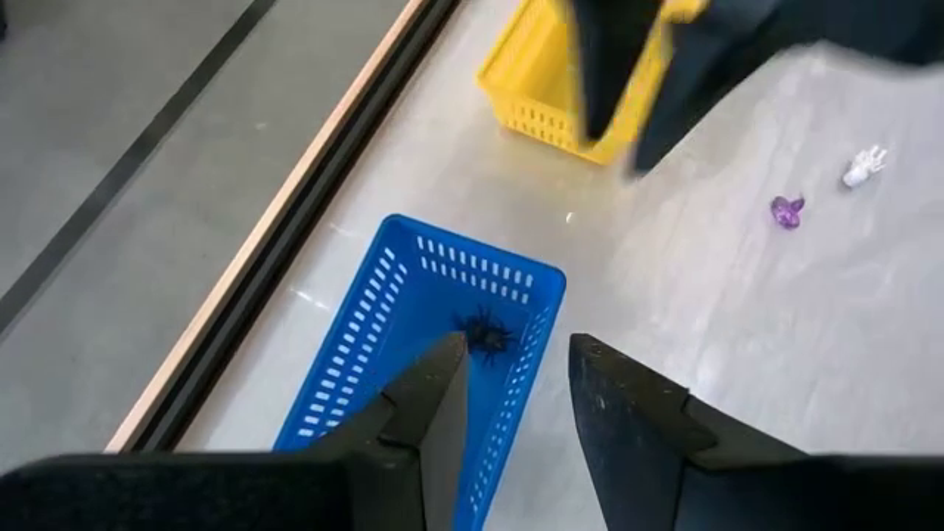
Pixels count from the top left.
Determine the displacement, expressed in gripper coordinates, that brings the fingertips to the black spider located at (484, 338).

5 mm left; 92 mm down; 181 mm forward

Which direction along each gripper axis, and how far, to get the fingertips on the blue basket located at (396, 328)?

64 mm left; 88 mm down; 188 mm forward

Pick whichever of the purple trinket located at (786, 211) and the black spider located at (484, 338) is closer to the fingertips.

the black spider

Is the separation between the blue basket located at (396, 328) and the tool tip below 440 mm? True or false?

true

